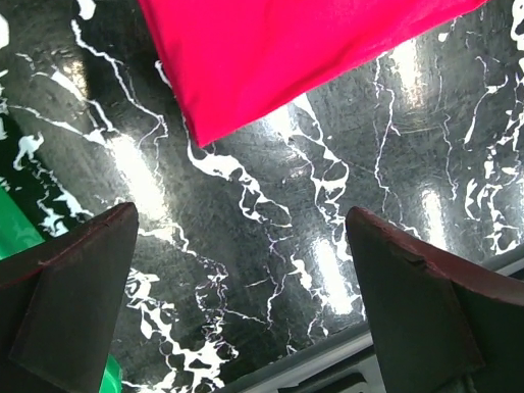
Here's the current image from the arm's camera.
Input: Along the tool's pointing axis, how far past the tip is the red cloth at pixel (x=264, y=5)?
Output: 11.3 centimetres
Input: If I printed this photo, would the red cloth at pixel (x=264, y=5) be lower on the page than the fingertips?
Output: No
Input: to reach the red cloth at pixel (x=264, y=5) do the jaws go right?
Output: Yes
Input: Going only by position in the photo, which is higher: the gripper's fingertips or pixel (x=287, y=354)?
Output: The gripper's fingertips
